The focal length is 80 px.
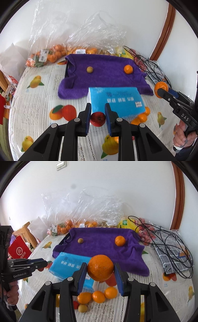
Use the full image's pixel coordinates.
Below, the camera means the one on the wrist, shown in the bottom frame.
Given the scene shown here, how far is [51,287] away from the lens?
6.0cm

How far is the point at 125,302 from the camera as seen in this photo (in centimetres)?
15.7

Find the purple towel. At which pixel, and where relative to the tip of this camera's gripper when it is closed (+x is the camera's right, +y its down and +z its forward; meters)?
[99,245], offset (-0.007, -0.036, 0.209)

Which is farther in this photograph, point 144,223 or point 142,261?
point 144,223

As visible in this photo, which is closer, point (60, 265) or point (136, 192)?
point (60, 265)

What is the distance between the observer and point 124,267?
0.224 metres

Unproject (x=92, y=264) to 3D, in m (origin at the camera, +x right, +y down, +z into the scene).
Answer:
(-0.011, 0.029, 0.108)

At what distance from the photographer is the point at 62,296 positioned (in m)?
0.049

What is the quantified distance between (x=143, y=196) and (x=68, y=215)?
0.510 meters

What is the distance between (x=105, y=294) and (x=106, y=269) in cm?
11.0

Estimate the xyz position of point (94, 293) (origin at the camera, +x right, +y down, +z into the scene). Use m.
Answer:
(-0.016, 0.123, 0.168)

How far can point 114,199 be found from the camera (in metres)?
0.352

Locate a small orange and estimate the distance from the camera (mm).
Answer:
(120, 241), 299 mm

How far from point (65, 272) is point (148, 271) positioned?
0.255 metres

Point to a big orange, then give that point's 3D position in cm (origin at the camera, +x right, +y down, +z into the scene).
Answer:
[100, 268], at (0.0, 3.1, 10.4)

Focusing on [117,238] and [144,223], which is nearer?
[117,238]

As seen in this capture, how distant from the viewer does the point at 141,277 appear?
0.204 metres

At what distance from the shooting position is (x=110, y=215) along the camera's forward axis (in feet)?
1.281

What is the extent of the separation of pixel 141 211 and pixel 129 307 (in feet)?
1.665

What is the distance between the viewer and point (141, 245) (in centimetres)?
25.6
